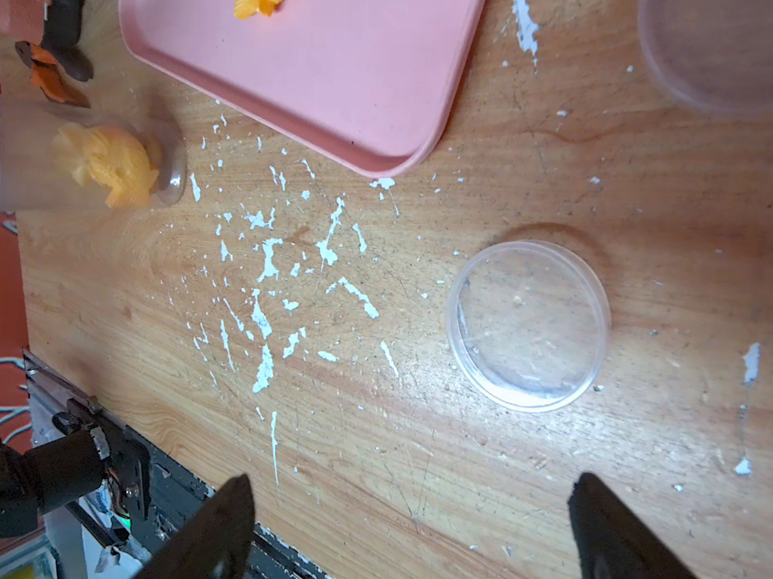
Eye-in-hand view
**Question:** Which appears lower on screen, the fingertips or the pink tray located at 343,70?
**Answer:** the fingertips

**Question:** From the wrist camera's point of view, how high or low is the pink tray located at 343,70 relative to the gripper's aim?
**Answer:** up: 7.9cm

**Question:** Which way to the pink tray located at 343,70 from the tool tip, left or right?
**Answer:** left

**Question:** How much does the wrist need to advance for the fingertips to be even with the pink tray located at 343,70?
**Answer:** 16.7cm

